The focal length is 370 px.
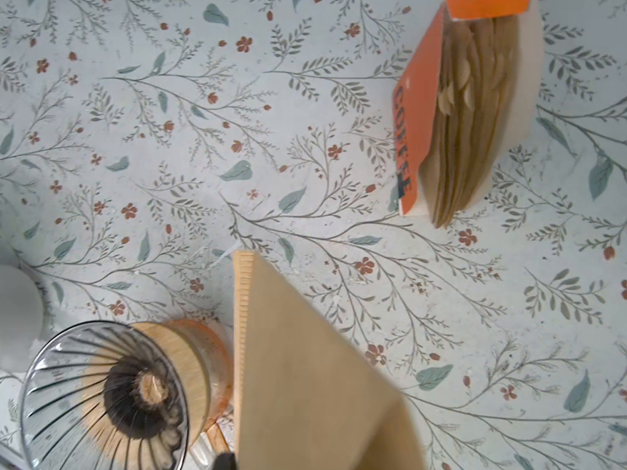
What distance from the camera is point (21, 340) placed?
0.313m

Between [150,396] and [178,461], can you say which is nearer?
[178,461]

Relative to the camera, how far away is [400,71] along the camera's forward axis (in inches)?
15.17

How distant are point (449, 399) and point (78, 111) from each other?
1.513 ft

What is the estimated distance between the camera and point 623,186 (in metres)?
0.371

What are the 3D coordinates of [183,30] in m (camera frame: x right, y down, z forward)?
(-0.141, -0.205, 0.392)

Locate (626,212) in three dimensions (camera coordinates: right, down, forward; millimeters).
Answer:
(253, -15, 368)

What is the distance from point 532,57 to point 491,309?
0.185 metres

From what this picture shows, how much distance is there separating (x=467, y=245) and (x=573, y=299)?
9.1 centimetres

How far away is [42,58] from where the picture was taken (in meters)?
0.388

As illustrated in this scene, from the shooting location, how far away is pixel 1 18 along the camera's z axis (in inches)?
15.55

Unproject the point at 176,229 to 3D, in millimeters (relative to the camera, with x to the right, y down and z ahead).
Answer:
(-141, -6, 363)

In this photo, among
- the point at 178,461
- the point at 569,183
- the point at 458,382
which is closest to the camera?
the point at 178,461

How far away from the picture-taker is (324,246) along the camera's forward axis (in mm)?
362

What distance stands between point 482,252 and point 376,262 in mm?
89

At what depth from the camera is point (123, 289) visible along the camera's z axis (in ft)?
1.162

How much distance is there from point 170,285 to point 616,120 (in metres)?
0.418

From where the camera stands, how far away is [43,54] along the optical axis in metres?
0.389

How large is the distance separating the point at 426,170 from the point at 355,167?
0.078 m

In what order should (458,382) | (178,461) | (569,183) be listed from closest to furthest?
(178,461) → (458,382) → (569,183)

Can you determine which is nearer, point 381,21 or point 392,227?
point 392,227

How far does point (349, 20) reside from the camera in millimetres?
392
